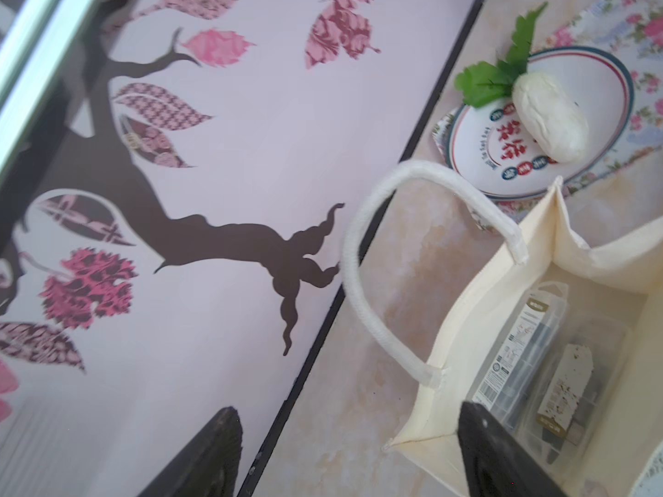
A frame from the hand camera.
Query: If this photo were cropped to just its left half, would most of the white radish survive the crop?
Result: no
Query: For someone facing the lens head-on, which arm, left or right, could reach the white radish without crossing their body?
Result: left
